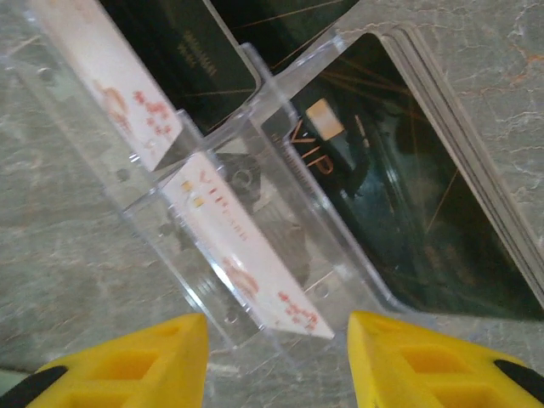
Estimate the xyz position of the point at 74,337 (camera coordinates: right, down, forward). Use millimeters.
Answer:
(-110, 74, 179)

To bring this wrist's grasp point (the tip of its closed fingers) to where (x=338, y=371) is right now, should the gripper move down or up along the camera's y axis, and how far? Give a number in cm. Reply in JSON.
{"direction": "down", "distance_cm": 7.0}

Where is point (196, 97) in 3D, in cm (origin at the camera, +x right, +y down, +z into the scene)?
(-2.6, -3.4, 10.8)

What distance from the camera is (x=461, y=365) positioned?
2.50 inches

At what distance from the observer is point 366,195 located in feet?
0.328

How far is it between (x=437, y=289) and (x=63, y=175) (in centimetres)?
18.1

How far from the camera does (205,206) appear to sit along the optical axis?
0.433 feet

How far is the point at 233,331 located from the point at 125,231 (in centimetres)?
8.3

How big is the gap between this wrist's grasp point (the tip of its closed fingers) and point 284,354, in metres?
0.118

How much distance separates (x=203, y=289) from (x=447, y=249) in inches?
5.34

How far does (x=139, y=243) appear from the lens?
181mm

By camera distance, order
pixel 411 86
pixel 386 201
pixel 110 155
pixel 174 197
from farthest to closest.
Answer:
pixel 110 155 > pixel 174 197 > pixel 386 201 > pixel 411 86

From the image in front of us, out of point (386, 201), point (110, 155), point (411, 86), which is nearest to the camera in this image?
point (411, 86)

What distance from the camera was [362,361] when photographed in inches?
3.11

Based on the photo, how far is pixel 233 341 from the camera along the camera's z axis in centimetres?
19.2

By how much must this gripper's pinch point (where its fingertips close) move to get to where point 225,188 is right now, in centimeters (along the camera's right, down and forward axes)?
(-1.8, -4.0, 2.2)

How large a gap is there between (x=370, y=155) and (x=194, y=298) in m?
0.137

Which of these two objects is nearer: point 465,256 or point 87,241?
point 465,256

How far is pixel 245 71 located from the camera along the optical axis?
0.298 ft

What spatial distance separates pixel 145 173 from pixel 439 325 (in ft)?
0.660

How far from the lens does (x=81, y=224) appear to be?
0.176 metres

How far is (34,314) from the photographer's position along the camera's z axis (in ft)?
0.576

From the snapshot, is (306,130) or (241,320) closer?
(306,130)

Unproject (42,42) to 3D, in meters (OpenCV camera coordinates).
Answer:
(-0.118, -0.081, 0.167)

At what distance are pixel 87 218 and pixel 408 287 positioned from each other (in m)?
0.160

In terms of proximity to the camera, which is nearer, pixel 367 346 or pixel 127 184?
pixel 367 346

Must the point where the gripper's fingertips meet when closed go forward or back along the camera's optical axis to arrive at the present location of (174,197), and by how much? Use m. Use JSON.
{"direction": "forward", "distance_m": 0.052}
